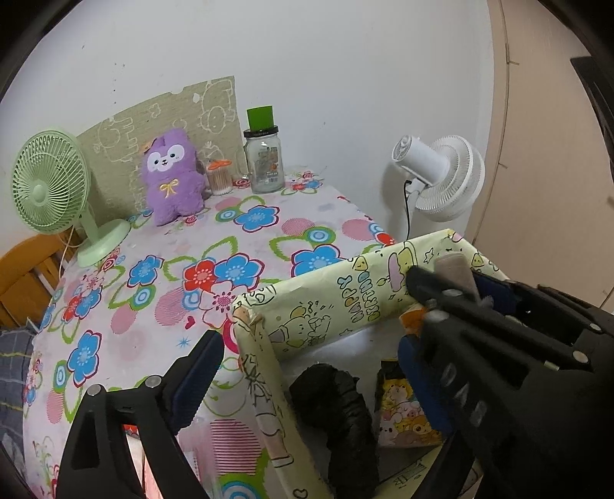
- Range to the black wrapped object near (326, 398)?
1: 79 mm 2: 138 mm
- 2
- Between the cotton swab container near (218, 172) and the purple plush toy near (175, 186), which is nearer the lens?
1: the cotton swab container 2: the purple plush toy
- 2
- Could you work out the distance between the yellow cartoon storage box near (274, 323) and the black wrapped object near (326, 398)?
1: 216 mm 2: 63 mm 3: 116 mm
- 2
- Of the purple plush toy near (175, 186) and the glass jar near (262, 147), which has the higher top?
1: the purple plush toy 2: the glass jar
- 1
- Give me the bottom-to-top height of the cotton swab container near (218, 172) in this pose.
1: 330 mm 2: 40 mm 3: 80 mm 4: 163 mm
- 3
